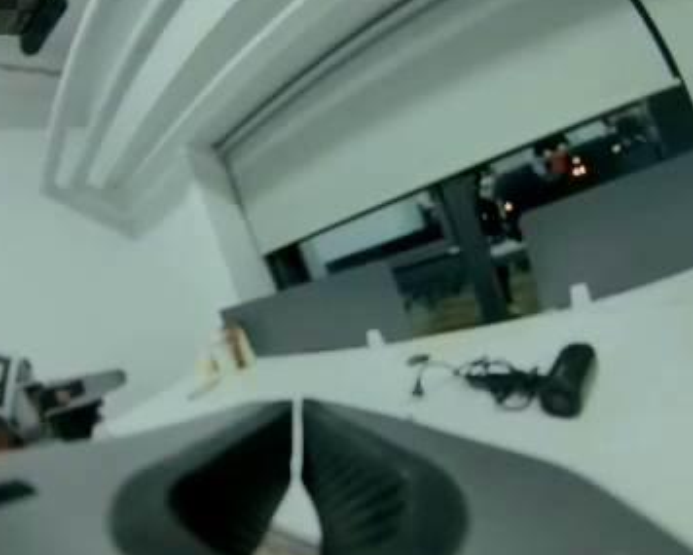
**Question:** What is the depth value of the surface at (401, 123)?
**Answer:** 0.921 m

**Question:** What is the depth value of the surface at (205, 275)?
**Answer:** 1.294 m

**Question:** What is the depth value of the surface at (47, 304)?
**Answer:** 1.063 m

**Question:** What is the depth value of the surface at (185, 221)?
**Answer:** 1.271 m

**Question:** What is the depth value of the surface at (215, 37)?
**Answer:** 0.812 m

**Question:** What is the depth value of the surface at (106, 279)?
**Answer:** 1.367 m

